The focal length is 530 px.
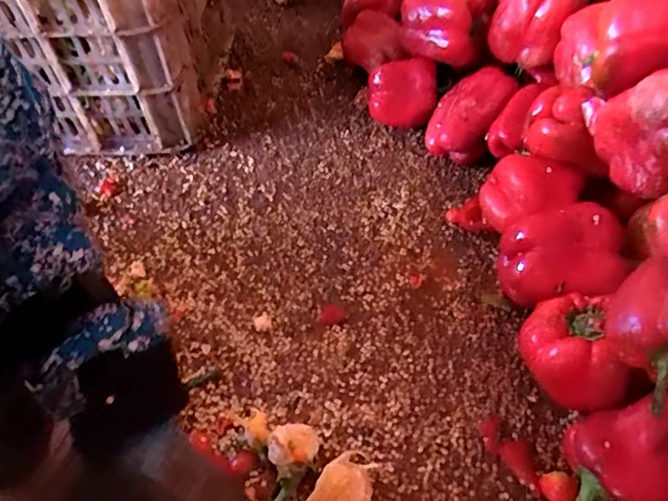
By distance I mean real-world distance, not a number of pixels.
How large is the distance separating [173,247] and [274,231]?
0.384ft

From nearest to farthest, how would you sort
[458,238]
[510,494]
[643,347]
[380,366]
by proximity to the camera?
[643,347] → [510,494] → [380,366] → [458,238]

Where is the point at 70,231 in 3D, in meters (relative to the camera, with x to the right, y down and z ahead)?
(-0.178, -0.013, 0.355)

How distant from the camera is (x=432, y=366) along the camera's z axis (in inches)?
19.54

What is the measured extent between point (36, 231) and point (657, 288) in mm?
427

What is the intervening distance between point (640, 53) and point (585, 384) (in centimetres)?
29.0

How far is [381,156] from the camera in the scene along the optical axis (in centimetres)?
68.9

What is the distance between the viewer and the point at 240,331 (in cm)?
52.7

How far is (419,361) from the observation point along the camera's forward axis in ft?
1.64

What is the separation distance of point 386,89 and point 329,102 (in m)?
0.10

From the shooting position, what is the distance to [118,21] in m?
0.57

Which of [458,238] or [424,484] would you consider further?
[458,238]

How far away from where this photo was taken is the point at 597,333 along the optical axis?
427 millimetres

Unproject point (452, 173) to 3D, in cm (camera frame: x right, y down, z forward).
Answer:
(14.7, -9.6, 65.4)

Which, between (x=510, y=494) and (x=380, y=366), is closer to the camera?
(x=510, y=494)

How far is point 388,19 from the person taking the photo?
0.77 m

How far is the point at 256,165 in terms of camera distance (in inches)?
26.91

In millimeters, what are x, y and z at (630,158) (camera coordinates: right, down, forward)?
(262, -81, 465)

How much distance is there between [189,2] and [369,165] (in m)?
0.31

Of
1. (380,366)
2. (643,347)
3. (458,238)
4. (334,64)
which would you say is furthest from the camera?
(334,64)

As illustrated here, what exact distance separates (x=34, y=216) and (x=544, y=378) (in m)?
0.41

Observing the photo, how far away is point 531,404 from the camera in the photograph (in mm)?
471

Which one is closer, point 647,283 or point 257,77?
point 647,283
